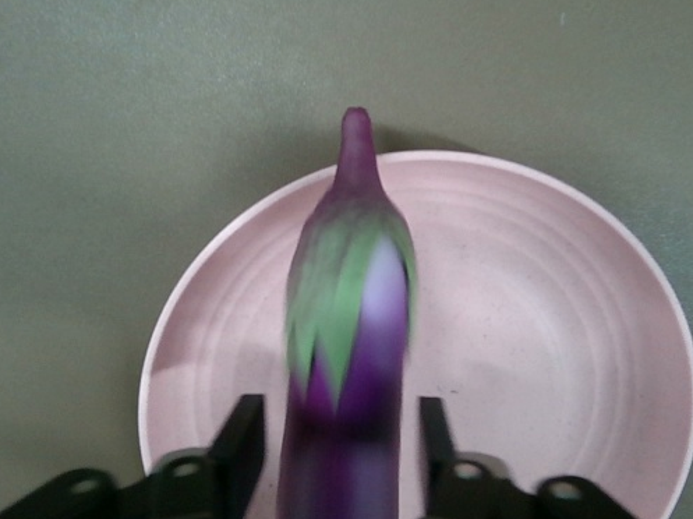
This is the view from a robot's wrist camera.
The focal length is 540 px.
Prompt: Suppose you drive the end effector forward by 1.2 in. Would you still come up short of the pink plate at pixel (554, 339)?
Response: Yes.

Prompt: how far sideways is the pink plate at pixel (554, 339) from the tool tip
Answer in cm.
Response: Right: 8.0 cm.

